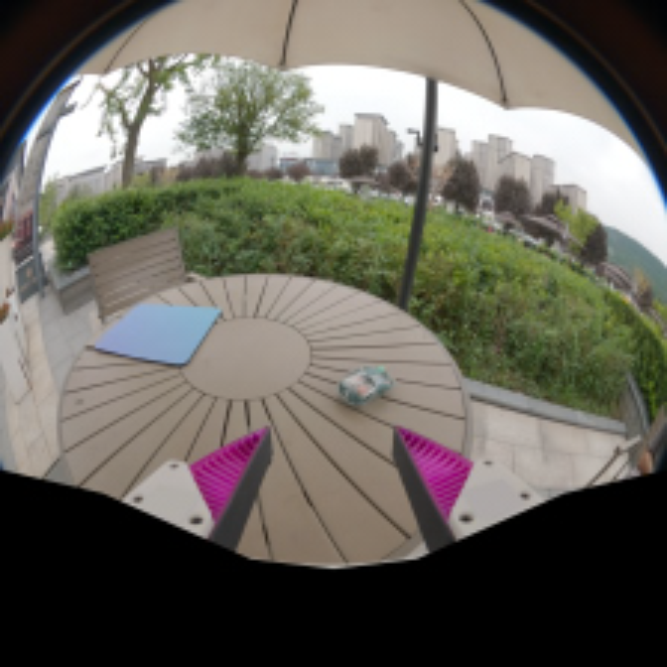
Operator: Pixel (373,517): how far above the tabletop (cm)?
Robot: approx. 0.0 centimetres
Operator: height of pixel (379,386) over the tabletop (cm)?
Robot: approx. 1.8 centimetres
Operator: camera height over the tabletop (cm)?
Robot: approx. 28.3 centimetres
